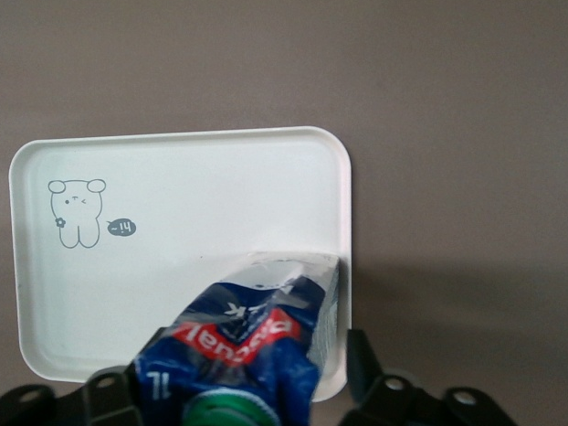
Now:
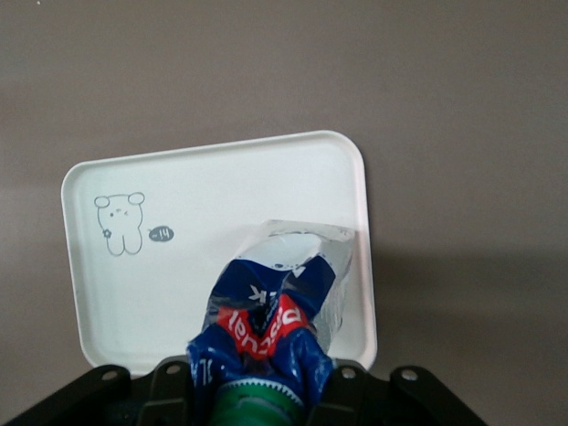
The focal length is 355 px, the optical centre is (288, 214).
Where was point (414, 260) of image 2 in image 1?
[397, 275]
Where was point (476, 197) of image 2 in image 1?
[468, 212]
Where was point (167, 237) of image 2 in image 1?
[128, 231]
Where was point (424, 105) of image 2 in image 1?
[420, 108]
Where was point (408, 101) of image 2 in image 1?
[404, 102]
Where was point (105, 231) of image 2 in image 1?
[58, 220]
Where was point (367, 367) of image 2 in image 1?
[339, 389]
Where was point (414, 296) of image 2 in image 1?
[394, 314]
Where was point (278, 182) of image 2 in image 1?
[255, 179]
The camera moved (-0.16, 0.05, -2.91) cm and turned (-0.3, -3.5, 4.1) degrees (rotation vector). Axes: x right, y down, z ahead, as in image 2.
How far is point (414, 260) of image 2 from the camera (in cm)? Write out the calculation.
Match in image 1: (397, 275)
Lens distortion: small
Corrected for the turn = (397, 275) rotated by (0.3, 3.5, -4.1) degrees = (425, 265)
Parallax in x = 425 - 414 = 11 px
Pixels from centre = 425 - 288 = 137 px
Depth = (focal length · move right - pixels from centre · move ahead) / parallax = (355 · (-0.16) - 137 · (-2.91)) / 11 = (-56.8 - (-398.67)) / 11 = 341.87 / 11 = 31.1 cm
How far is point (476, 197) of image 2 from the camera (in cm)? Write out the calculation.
Match in image 1: (468, 212)
Lens distortion: small
Corrected for the turn = (468, 212) rotated by (0.3, 3.5, -4.1) degrees = (495, 196)
Parallax in x = 495 - 476 = 19 px
Pixels from centre = 495 - 288 = 207 px
Depth = (focal length · move right - pixels from centre · move ahead) / parallax = (355 · (-0.16) - 207 · (-2.91)) / 19 = (-56.8 - (-602.37)) / 19 = 545.57 / 19 = 28.7 cm
